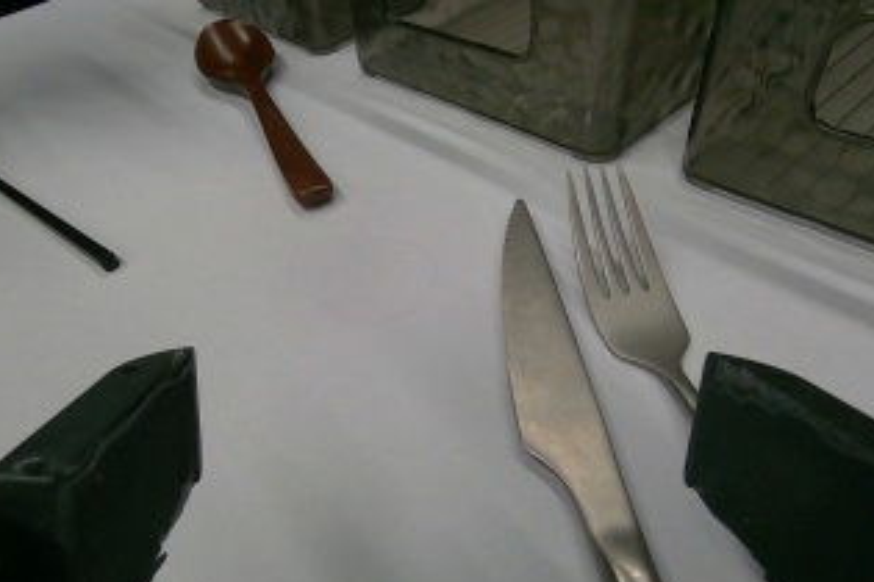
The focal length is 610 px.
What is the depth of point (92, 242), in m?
0.237
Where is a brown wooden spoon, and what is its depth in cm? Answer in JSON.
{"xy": [234, 48], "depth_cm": 30.7}
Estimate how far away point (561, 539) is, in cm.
13.6
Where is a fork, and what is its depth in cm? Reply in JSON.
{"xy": [642, 328], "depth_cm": 17.4}
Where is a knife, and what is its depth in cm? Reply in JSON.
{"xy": [556, 408], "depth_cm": 15.6}
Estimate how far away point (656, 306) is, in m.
0.179
